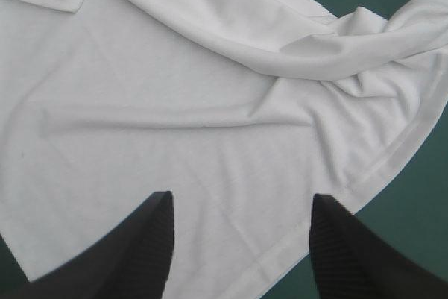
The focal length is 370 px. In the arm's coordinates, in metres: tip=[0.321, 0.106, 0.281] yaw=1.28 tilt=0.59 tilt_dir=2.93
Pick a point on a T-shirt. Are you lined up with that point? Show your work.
T-shirt: at (194, 79)
Spot straight below the gripper: (249, 212)
Error right in the image ≈ -0.050 m
Error up in the image ≈ 0.116 m
Image right, in the arm's axes = (cos(yaw), sin(yaw)) = (cos(1.28), sin(1.28)) = (0.287, 0.958)
Image up, in the arm's axes = (-sin(yaw), cos(yaw)) = (-0.958, 0.287)
Move = error right × image right + error up × image up = -0.050 × (0.287, 0.958) + 0.116 × (-0.958, 0.287) = (-0.125, -0.015) m
Goal = tip + move = (0.321, 0.106) + (-0.125, -0.015) = (0.196, 0.091) m
Distance to move = √((-0.125)² + (-0.015)²) = 0.126 m
Lined up (within 0.02 m)? 0.126 ≥ 0.02, so no
